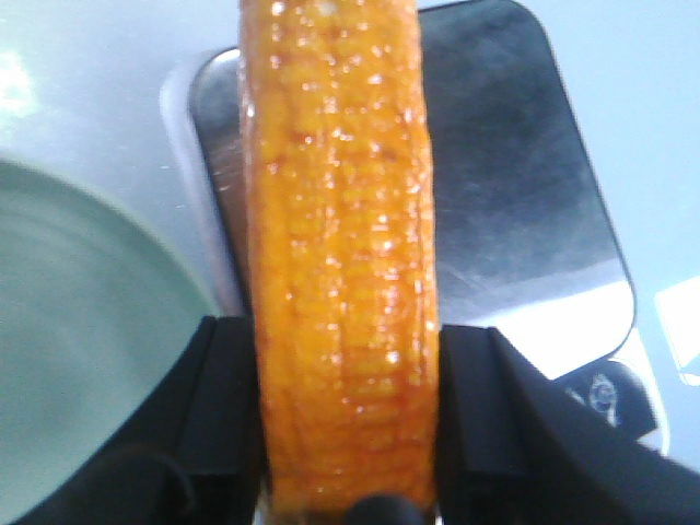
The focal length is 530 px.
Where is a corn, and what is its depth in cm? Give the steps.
Position in the image: (339, 164)
Edge pixels: (248, 260), (433, 251)
Apparent span = sqrt((433 - 248)^2 + (260 - 251)^2) = 185 px
Physical span: about 3.1 cm
Depth = focal length * physical span / apparent span = 530 * 3.1 / 185 = 8.9 cm
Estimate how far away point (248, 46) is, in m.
0.090
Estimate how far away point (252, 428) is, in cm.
8.5
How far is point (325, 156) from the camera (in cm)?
8.6
